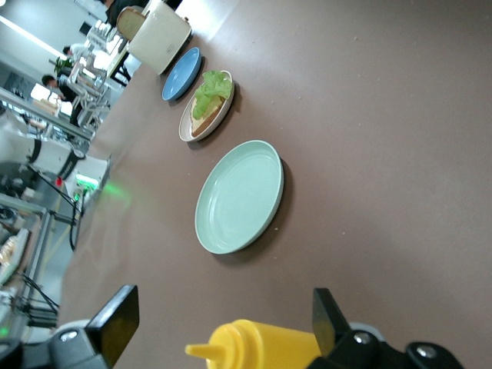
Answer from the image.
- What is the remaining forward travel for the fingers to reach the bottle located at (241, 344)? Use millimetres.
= 29
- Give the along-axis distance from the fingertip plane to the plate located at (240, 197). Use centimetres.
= 34.4
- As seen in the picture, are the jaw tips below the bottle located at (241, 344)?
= No.
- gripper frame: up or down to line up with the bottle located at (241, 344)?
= down
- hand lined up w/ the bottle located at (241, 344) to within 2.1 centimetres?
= No.
